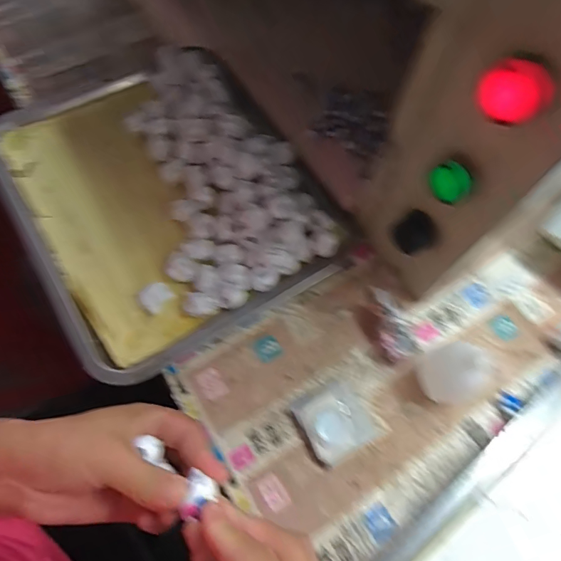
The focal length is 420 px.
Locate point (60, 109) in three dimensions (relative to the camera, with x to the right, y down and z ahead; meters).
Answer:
(-0.242, -0.188, 0.456)

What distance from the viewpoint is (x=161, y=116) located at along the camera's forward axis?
0.443m

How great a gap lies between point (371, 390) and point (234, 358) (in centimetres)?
11.7

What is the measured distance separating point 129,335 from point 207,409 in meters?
0.091

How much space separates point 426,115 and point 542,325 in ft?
0.787

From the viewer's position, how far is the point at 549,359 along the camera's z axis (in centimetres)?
36.4

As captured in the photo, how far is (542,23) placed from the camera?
0.592 ft

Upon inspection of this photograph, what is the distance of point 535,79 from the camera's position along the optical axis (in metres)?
0.186

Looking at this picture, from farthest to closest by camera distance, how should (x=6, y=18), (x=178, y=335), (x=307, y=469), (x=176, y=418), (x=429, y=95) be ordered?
(x=6, y=18)
(x=178, y=335)
(x=307, y=469)
(x=176, y=418)
(x=429, y=95)

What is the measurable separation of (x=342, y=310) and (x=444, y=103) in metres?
0.189

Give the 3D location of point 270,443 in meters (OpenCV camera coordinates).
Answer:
(-0.008, 0.129, 0.329)

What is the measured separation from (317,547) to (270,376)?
0.127 m

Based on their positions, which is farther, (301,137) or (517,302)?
(301,137)

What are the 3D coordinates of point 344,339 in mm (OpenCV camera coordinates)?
(56, 51, 364)

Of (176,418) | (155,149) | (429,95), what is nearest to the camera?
(429,95)

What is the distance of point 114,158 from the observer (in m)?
0.441

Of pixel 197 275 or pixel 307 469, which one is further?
pixel 197 275

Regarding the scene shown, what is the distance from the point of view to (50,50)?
20.40 inches

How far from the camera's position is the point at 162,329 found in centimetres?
35.8

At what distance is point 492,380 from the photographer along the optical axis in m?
0.354

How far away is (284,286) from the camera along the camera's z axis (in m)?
0.360

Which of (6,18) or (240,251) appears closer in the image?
(240,251)

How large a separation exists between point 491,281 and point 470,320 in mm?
46
